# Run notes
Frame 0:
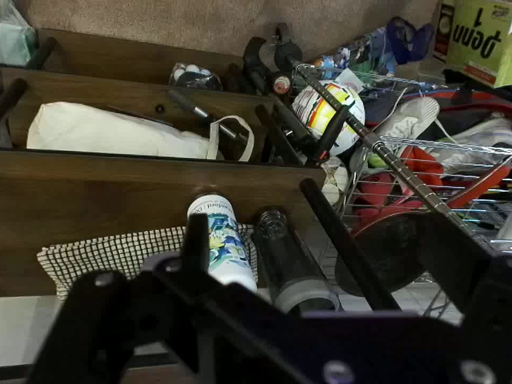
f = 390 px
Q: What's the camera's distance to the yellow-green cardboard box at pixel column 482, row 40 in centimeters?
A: 115.4 centimeters.
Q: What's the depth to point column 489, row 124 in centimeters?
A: 113.6 centimeters.
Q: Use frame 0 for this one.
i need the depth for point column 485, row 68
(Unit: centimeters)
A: 115.7 centimeters.
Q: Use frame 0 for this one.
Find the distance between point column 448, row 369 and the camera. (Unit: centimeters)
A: 7.4 centimeters.
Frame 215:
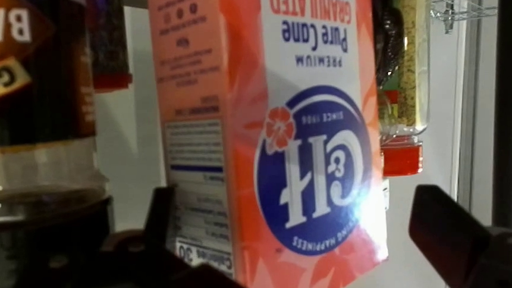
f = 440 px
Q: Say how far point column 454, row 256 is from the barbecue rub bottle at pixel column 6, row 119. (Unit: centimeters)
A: 13.6 centimeters.
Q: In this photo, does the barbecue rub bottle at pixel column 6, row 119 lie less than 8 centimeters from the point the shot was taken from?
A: No.
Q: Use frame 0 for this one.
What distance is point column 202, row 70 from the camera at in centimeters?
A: 118.8 centimeters.
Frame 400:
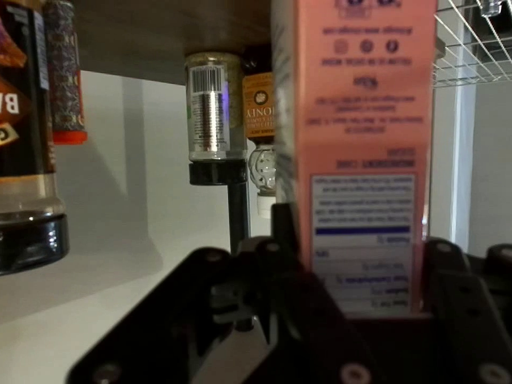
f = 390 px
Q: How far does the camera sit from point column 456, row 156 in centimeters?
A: 227.8 centimeters.
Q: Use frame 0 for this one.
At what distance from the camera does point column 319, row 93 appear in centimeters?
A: 96.3 centimeters.
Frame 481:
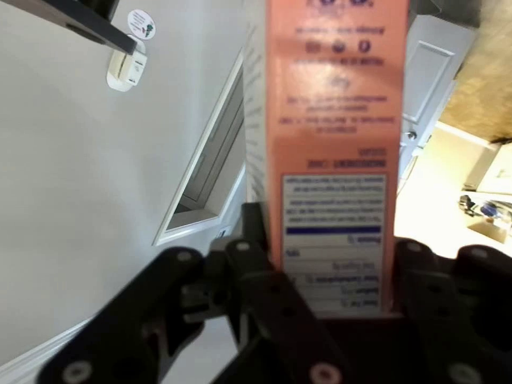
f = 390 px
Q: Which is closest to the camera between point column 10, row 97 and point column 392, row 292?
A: Point column 392, row 292.
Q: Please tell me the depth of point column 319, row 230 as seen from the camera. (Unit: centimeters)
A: 12.1 centimeters.
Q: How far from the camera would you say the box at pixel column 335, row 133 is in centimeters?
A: 11.5 centimeters.
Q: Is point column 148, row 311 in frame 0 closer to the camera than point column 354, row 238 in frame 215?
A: Yes.
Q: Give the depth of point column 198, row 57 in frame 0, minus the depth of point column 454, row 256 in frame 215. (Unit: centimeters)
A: 107.6 centimeters.
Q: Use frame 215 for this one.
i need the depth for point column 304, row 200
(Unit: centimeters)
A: 15.7 centimeters.
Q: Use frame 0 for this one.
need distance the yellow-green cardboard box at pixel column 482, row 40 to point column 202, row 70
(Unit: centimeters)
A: 82.3 centimeters.
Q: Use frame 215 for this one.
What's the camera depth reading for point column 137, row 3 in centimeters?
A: 42.9 centimeters.
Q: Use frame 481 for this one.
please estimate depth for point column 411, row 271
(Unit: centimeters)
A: 11.1 centimeters.
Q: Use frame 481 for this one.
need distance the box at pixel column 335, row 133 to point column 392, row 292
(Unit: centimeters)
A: 4.7 centimeters.
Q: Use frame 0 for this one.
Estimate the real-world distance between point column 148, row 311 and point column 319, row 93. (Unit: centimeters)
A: 91.3 centimeters.
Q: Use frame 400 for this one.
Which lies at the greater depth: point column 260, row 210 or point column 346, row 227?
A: Point column 260, row 210.
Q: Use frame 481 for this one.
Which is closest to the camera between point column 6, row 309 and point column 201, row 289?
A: Point column 201, row 289.
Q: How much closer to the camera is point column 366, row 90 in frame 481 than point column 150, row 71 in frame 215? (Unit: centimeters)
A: 43.0 centimeters.
